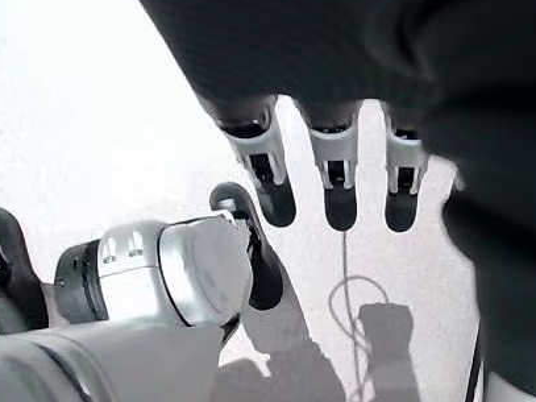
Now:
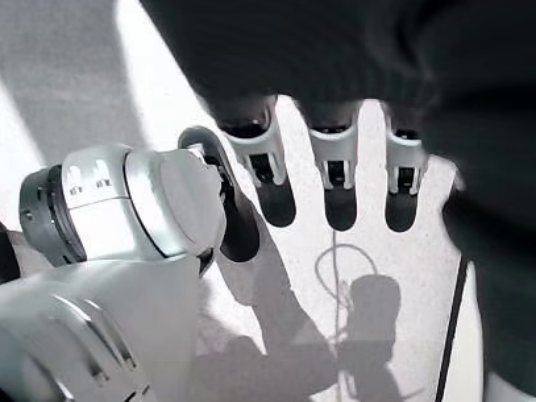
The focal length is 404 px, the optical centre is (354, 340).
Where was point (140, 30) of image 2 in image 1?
[176, 96]
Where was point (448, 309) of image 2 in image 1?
[470, 353]
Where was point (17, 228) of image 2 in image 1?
[50, 283]
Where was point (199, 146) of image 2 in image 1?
[230, 204]
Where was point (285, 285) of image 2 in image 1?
[303, 326]
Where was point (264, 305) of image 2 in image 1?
[283, 351]
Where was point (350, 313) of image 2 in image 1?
[370, 359]
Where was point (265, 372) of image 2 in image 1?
out of view
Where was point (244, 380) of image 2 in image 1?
out of view
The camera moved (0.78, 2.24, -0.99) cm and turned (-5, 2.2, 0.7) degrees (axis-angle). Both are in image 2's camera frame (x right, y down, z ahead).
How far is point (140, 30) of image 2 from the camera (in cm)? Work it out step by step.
Same point in image 1: (176, 96)
Lens distortion: too large to triangulate
Depth by eye ≈ 58.0 cm
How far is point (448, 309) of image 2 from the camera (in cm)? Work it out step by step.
Same point in image 1: (470, 353)
Lens distortion: small
Without the rotation = (470, 353) rotated by (5, -2.2, -0.7) degrees = (453, 316)
Parallax in y = 316 - 309 = 7 px, too small to triangulate
Depth by eye ≈ 84.2 cm
